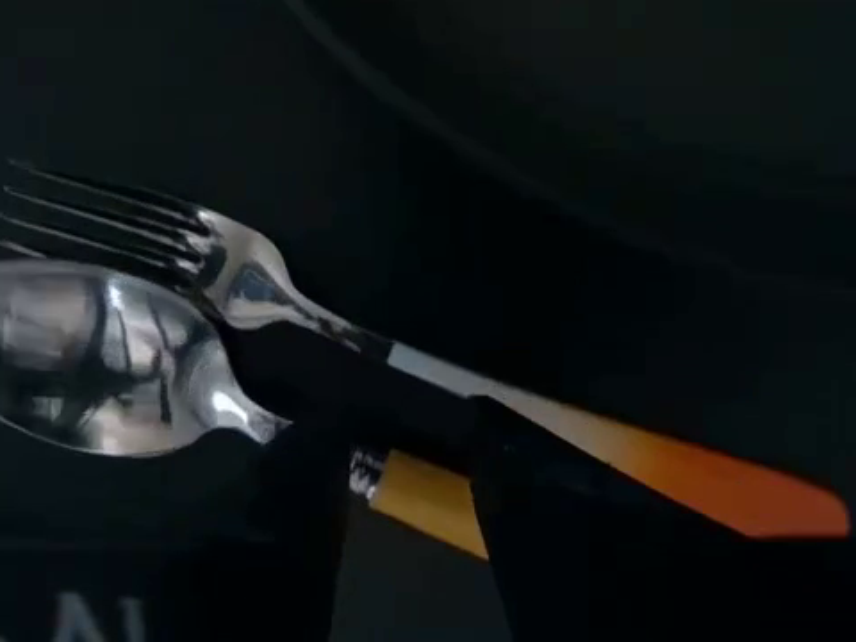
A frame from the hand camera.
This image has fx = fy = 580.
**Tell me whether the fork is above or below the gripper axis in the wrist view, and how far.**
1.3 inches up

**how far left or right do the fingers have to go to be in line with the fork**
2.6 inches to the left

